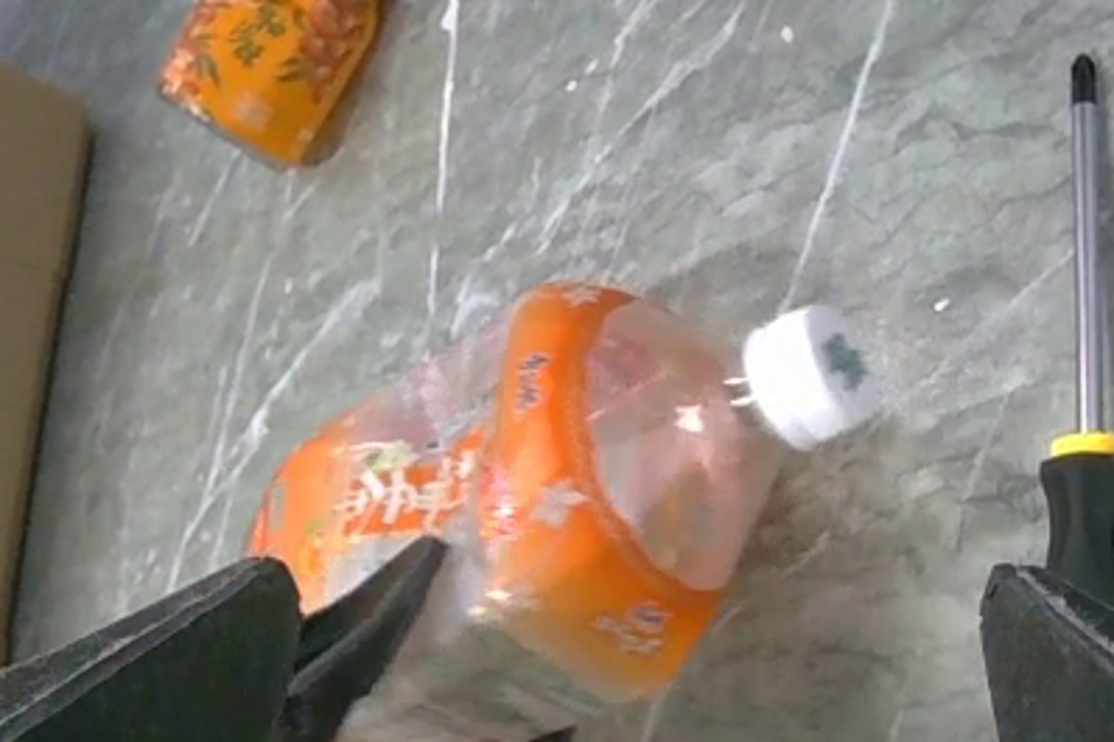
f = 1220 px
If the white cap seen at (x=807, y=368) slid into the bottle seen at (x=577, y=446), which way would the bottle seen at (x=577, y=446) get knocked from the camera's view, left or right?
Left
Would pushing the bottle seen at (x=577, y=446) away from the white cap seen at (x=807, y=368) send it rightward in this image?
No
